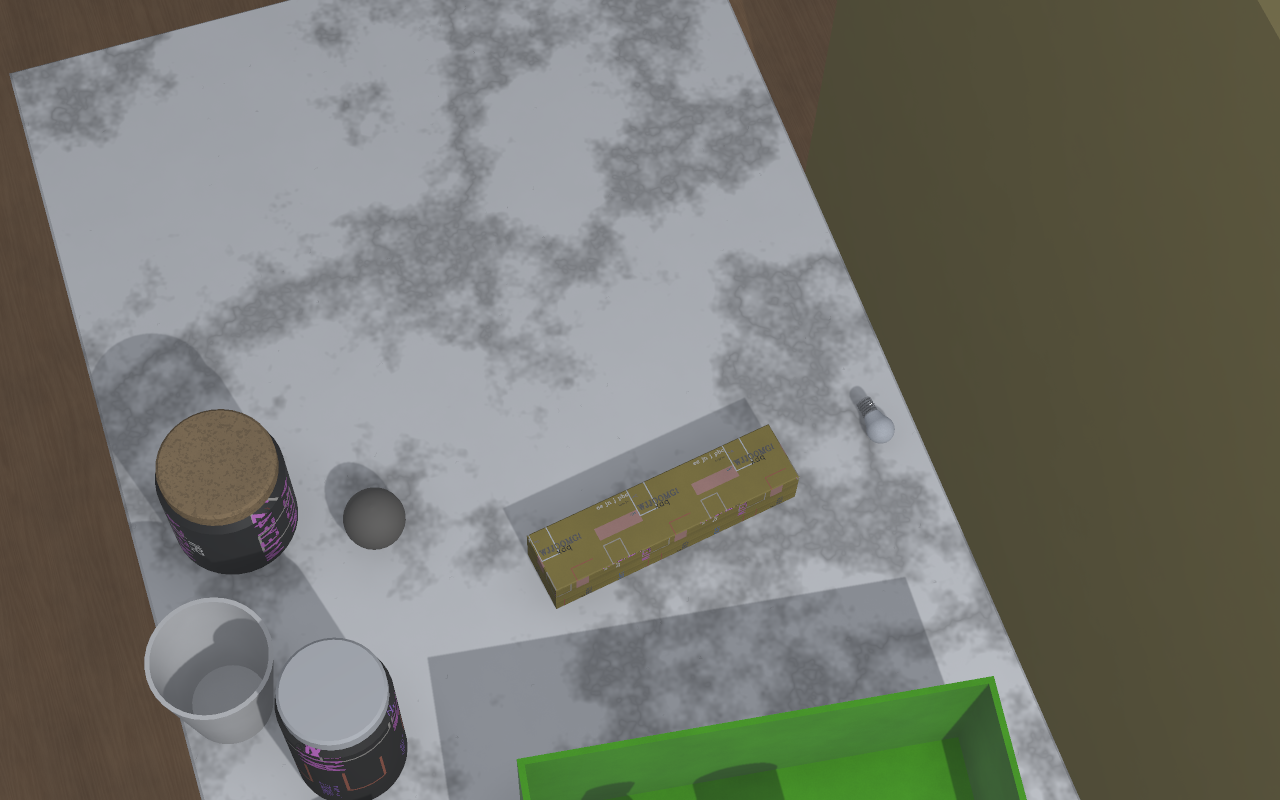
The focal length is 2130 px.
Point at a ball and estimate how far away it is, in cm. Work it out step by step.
Position in the image: (374, 518)
Edges: (352, 496), (396, 540)
Apparent size = √((396 − 352)² + (540 − 496)²) = 62 px
True size ≈ 4.2 cm
Depth = focal length × true size / apparent size = 2130 × 4.2 / 62 = 144.3 cm
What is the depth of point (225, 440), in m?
1.400
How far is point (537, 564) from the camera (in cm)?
145.6
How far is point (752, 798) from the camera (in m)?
1.407
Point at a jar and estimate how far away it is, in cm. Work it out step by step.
Position in the image: (341, 720)
Edges: (283, 735), (398, 706)
Apparent size = √((398 − 283)² + (735 − 706)²) = 119 px
True size ≈ 7.2 cm
Depth = focal length × true size / apparent size = 2130 × 7.2 / 119 = 128.9 cm
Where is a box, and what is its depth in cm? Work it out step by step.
Position in the image: (662, 516)
Edges: (538, 574), (787, 456)
Apparent size = √((787 − 538)² + (574 − 456)²) = 276 px
True size ≈ 19.1 cm
Depth = focal length × true size / apparent size = 2130 × 19.1 / 276 = 147.4 cm
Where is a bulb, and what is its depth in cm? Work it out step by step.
Position in the image: (876, 422)
Edges: (865, 398), (886, 441)
Apparent size = √((886 − 865)² + (441 − 398)²) = 48 px
True size ≈ 3.5 cm
Depth = focal length × true size / apparent size = 2130 × 3.5 / 48 = 155.3 cm
